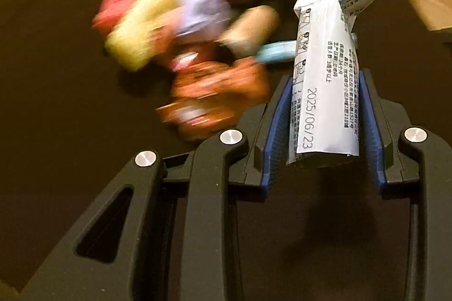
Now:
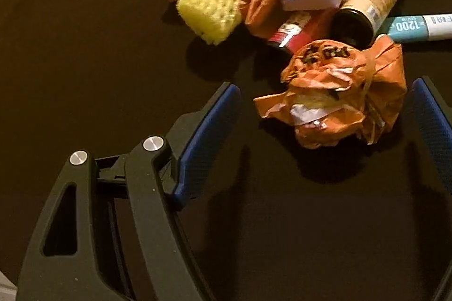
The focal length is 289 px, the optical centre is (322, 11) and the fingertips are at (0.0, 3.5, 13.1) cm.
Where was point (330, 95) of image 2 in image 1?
[198, 101]
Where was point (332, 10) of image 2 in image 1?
[214, 41]
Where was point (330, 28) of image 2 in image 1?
[214, 54]
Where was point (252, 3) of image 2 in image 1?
[157, 40]
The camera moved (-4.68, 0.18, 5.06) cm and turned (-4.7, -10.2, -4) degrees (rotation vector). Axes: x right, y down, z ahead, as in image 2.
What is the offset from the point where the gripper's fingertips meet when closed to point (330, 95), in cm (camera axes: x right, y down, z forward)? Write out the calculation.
Same point in image 1: (198, 101)
Lens distortion: too large to triangulate
Depth ≈ 10.6 cm
Right of the camera = (x − centre x) × depth ÷ focal length = (330 − 322) × 10.6 ÷ 289 = 0.3 cm
Down from the camera = (y − centre y) × depth ÷ focal length = (95 − 11) × 10.6 ÷ 289 = 3.1 cm
From the fingertips = (right, down, depth) − fingertips = (0.3, 3.1, 10.6) − (0.0, 3.5, 13.1) = (0.3, -0.4, -2.5) cm
Between the fingers? yes
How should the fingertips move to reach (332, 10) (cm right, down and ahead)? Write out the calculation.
Same point in image 1: (214, 41)
Lens distortion: too large to triangulate
Depth ≈ 14.8 cm
Right of the camera = (x − centre x) × depth ÷ focal length = (332 − 322) × 14.8 ÷ 289 = 0.5 cm
Down from the camera = (y − centre y) × depth ÷ focal length = (10 − 11) × 14.8 ÷ 289 = -0.1 cm
From the fingertips = (right, down, depth) − fingertips = (0.5, -0.1, 14.8) − (0.0, 3.5, 13.1) = (0.5, -3.6, 1.7) cm
Between the fingers? no
